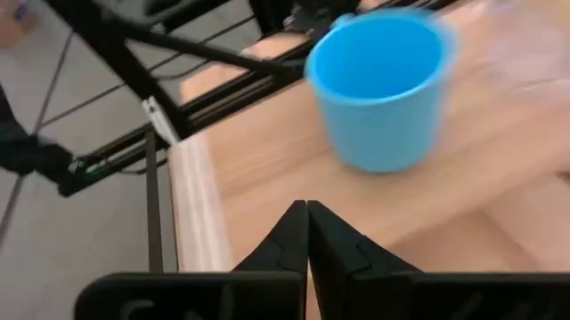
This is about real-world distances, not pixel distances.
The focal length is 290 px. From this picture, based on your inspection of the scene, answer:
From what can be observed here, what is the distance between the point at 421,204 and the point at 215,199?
0.559ft

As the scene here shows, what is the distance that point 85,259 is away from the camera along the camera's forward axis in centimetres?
160.2

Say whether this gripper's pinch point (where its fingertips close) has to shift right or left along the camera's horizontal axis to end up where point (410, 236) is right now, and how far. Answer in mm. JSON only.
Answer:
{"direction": "right", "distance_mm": 75}

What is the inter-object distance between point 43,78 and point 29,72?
15.21 inches

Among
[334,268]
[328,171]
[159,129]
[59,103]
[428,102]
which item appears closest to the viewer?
[334,268]

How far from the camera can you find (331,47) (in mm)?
204

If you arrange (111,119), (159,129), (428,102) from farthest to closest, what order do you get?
(111,119) → (159,129) → (428,102)

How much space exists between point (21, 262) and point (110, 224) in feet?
2.001

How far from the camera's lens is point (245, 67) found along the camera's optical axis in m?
0.477

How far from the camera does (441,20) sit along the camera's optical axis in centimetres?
31.0

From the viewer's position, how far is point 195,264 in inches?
8.96

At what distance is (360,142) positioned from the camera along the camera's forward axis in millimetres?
197

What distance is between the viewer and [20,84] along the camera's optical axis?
3032mm

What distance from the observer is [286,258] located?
0.064 metres

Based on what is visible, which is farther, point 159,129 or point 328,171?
point 159,129

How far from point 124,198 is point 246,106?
1589 mm

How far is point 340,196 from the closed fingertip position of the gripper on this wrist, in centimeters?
12.2

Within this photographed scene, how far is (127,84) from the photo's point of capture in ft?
1.448

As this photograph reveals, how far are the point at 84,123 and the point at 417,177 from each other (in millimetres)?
2682

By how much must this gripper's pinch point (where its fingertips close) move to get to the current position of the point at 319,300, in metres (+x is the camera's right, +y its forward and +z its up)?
(0.000, -0.023, -0.023)

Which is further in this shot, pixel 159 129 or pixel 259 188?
pixel 159 129

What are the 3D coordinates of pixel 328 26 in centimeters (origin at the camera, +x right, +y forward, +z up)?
(7.8, 50.8, 24.0)

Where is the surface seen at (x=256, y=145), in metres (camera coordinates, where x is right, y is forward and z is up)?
(-0.027, 0.287, 0.016)

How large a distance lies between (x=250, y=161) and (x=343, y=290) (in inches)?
8.61

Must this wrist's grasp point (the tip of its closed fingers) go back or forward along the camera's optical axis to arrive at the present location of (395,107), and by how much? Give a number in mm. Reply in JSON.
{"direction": "forward", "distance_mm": 50}

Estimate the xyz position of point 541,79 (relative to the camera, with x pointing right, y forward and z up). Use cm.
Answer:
(20.8, 23.2, 6.7)

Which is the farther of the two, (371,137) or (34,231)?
(34,231)
